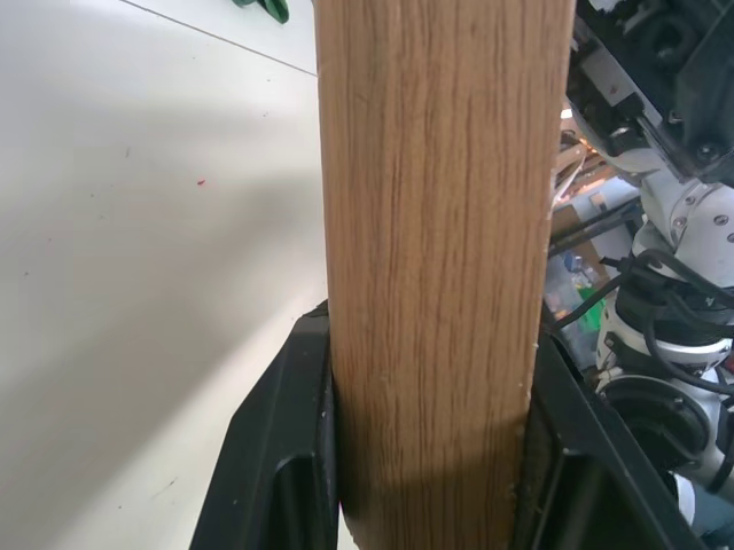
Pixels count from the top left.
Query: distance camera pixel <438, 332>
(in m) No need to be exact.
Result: 0.06 metres
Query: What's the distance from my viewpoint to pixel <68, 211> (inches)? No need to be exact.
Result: 7 inches
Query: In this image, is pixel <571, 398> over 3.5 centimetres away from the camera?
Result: yes
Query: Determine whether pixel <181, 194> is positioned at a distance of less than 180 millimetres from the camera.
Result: no
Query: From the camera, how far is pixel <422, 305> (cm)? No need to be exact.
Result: 6 centimetres
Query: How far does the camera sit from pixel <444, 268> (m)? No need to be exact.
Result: 0.06 metres
